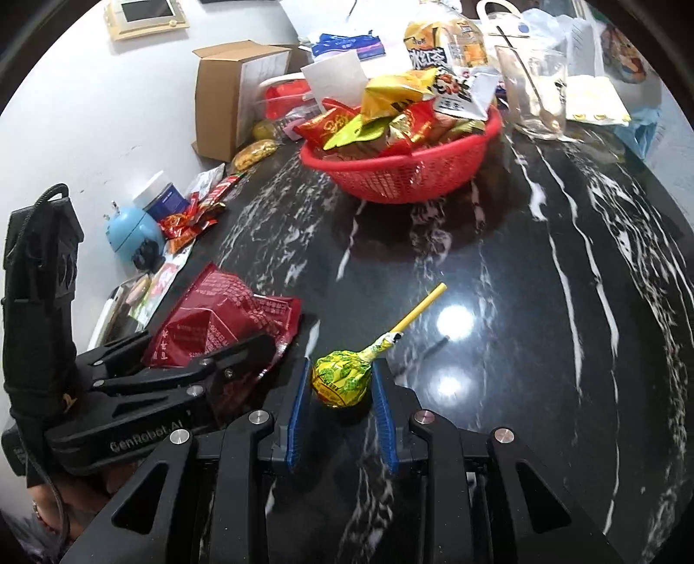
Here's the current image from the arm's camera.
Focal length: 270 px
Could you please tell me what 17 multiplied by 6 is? 17 multiplied by 6 is 102.
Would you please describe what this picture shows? A black gripper is positioned around a wrapped lollipop on a dark marble-patterned table, with a red basket of packaged snacks and assorted items behind it.
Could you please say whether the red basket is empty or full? Full
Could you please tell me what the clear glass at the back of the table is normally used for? Holding drinks
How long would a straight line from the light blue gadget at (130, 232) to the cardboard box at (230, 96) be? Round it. 30 centimeters
